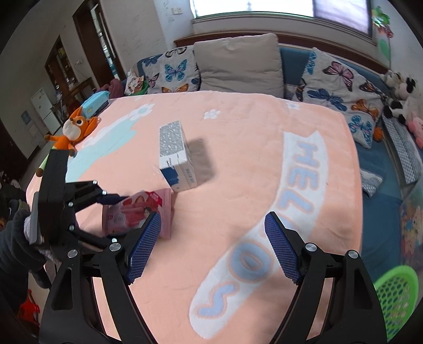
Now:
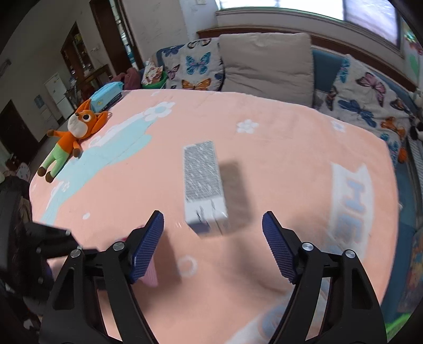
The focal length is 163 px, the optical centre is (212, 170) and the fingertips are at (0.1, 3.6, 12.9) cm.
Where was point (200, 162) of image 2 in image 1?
[170, 133]
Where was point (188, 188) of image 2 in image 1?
[161, 149]
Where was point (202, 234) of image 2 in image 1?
[174, 186]
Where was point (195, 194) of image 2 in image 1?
[166, 152]
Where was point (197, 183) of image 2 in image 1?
[168, 146]
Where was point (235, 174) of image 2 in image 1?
[201, 147]
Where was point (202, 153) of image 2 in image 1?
[172, 128]
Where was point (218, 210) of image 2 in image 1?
[181, 158]
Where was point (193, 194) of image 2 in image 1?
[165, 152]
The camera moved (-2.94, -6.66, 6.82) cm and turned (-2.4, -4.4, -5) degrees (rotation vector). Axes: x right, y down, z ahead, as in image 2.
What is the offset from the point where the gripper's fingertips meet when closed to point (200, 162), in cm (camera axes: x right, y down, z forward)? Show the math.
Match in image 1: (170, 133)
Lens distortion: small
With the camera's turn undone = (170, 133) rotated by (2.4, 4.4, 5) degrees = (186, 123)
Disparity in y = 123 - 162 = -39 px
Pixels from centre = 123 - 170 = -47 px
Depth = (focal length * move down - pixels from centre * move ahead) / disparity = (163 * (-6.66) - (-47) * 6.82) / (-39) = (-1085.58 - (-320.54)) / (-39) = -765.04 / (-39) = 19.6 cm
Right of the camera = (x - centre x) * depth / focal length = (200 - 212) * 19.6 / 163 = -1.4 cm
Down from the camera = (y - centre y) * depth / focal length = (162 - 170) * 19.6 / 163 = -1.0 cm
From the fingertips = (right, down, depth) - fingertips = (-1.4, -1.0, 19.6) - (0.1, 3.6, 12.9) = (-1.5, -4.6, 6.7) cm
Is that point where the fingertips would close? no
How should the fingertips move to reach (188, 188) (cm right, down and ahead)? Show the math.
Match in image 1: (161, 149)
Lens distortion: small
With the camera's turn undone = (161, 149) rotated by (2.4, 4.4, 5) degrees = (176, 139)
Disparity in y = 139 - 188 = -49 px
Pixels from centre = 139 - 170 = -31 px
Depth = (focal length * move down - pixels from centre * move ahead) / disparity = (163 * (-6.66) - (-31) * 6.82) / (-49) = (-1085.58 - (-211.42)) / (-49) = -874.16 / (-49) = 17.8 cm
Right of the camera ≈ -2.8 cm
Down from the camera ≈ 2.0 cm
From the fingertips = (right, down, depth) - fingertips = (-2.8, 2.0, 17.8) - (0.1, 3.6, 12.9) = (-2.9, -1.6, 4.9) cm
Is that point where the fingertips would close? no
